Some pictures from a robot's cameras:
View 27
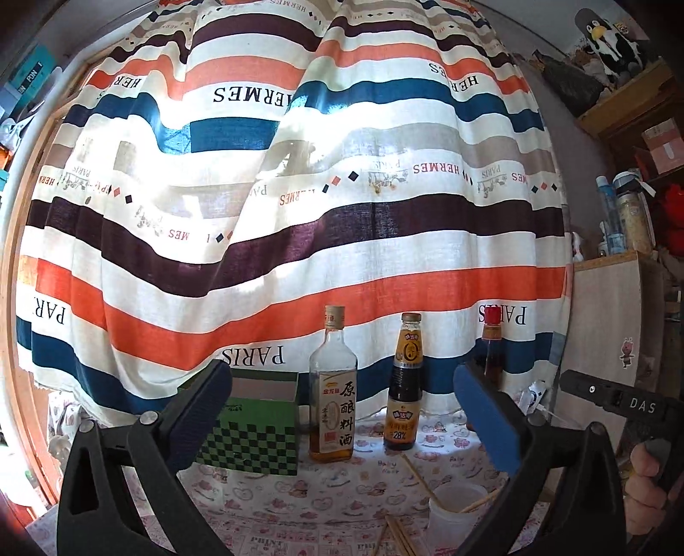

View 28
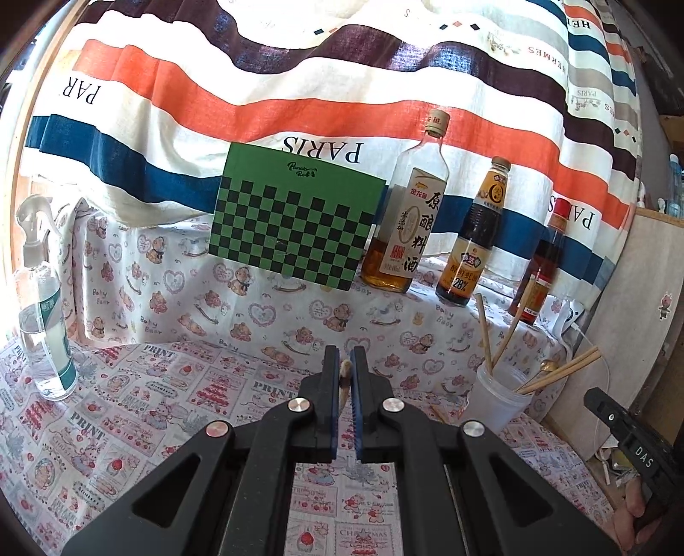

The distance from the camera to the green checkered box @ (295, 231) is 28 centimeters.
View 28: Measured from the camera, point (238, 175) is 25 centimeters away.
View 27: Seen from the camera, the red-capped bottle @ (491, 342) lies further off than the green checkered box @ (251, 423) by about 13 centimeters.
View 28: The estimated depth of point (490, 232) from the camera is 35 centimeters.
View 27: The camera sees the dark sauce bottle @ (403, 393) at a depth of 40 centimeters.
